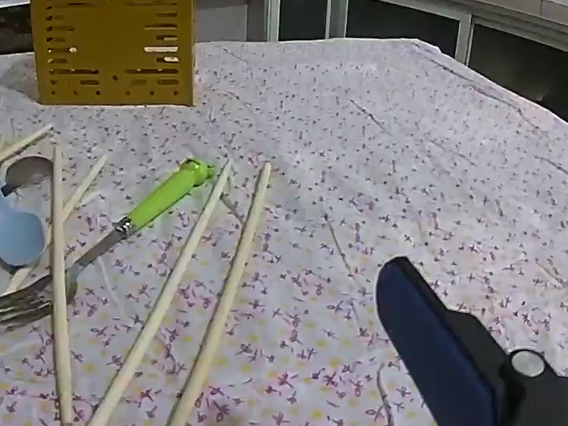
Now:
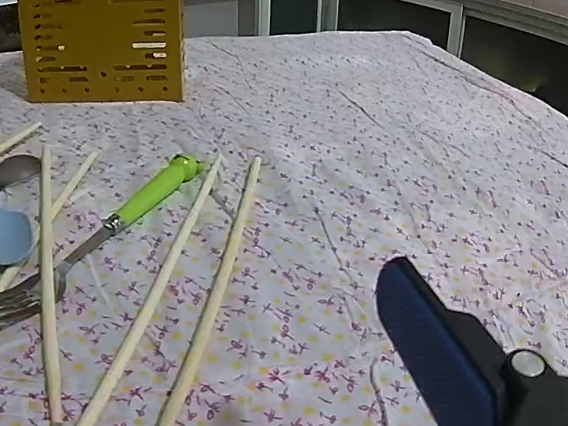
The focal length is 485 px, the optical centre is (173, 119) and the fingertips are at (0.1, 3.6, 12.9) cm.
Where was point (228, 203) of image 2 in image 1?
[239, 208]
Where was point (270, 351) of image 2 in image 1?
[279, 355]
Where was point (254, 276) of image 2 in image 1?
[264, 281]
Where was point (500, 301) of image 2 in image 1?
[505, 309]
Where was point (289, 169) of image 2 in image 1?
[298, 176]
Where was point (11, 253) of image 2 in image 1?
[22, 254]
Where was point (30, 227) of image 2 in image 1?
[41, 229]
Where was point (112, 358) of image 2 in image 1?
[123, 360]
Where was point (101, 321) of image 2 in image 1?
[112, 323]
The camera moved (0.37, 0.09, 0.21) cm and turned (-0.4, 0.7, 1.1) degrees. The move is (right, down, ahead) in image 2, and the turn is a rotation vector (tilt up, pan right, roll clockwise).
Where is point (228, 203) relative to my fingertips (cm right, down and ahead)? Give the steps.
In image 1: (239, 208)
Lens distortion: small
Without the rotation = (239, 208) rotated by (0.4, -0.7, -1.1) degrees = (235, 203)
Disparity in x = 235 - 228 = 7 px, too small to triangulate
Estimated depth ~ 28.6 cm
Right of the camera = (x - centre x) * depth / focal length = (228 - 173) * 28.6 / 485 = 3.2 cm
Down from the camera = (y - centre y) * depth / focal length = (203 - 119) * 28.6 / 485 = 5.0 cm
Offset = (right, down, depth) - fingertips = (3.2, 5.0, 28.6) - (0.1, 3.6, 12.9) = (3.1, 1.4, 15.7) cm
Is that point where the fingertips would close? no
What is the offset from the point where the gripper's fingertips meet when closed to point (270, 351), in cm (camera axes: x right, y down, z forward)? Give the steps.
In image 1: (279, 355)
Lens distortion: too large to triangulate
Estimated depth ~ 18.2 cm
Right of the camera ~ 4.0 cm
Down from the camera ~ 9.6 cm
Offset = (right, down, depth) - fingertips = (4.0, 9.6, 18.2) - (0.1, 3.6, 12.9) = (3.9, 6.0, 5.3) cm
Is that point where the fingertips would close? no
